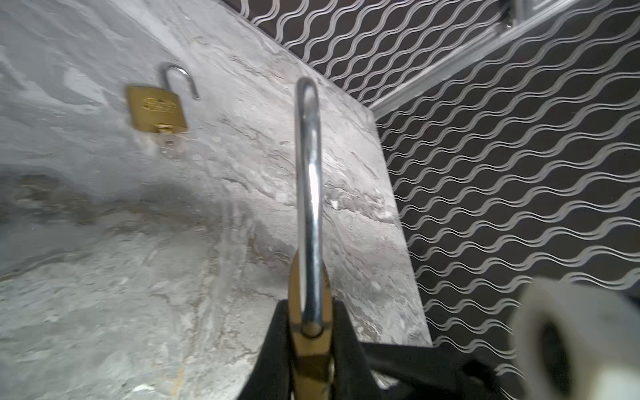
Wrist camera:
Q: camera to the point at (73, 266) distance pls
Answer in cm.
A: ~16.8 cm
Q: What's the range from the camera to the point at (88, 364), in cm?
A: ~15.9 cm
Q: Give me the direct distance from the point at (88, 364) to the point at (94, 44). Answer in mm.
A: ~262 mm
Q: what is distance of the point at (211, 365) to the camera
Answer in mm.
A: ~212 mm
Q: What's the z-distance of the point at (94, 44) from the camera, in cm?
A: ~21.8 cm
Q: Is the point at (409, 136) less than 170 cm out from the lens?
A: yes
